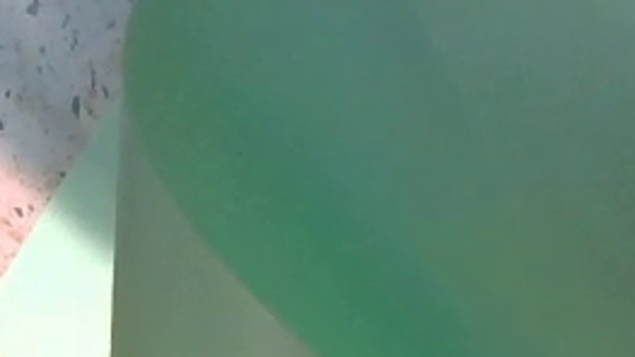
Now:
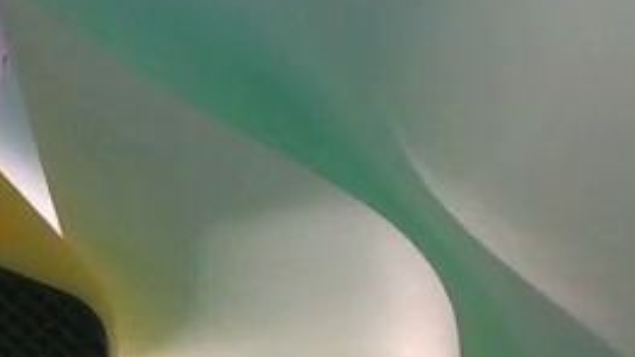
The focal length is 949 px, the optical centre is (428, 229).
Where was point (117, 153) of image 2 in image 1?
[204, 205]
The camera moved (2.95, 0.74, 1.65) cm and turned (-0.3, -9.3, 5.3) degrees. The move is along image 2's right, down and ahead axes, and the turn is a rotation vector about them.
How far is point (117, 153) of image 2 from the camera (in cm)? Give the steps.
Same point in image 1: (204, 205)
Lens distortion: small
With the camera's turn undone = (204, 205) rotated by (0.3, 9.3, -5.3) degrees = (360, 214)
Disparity in x = 360 - 117 = 243 px
Pixels from centre = 360 - 428 = -68 px
Depth = (focal length * move right - pixels from centre * move ahead) / disparity = (949 * 2.95 - (-68) * 1.65) / 243 = (2799.55 - (-112.2)) / 243 = 2911.75 / 243 = 12.0 cm
